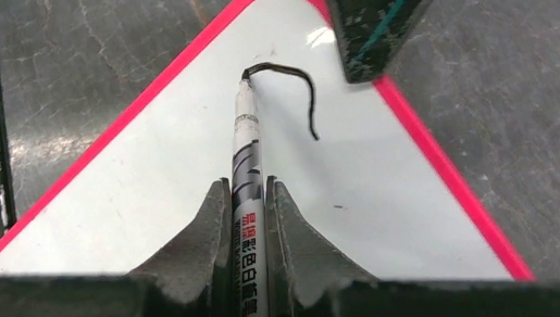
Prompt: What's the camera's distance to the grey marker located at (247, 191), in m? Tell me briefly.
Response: About 0.128 m.

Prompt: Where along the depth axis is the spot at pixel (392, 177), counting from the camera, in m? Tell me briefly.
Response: Close to 0.176 m.

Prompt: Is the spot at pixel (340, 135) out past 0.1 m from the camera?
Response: Yes

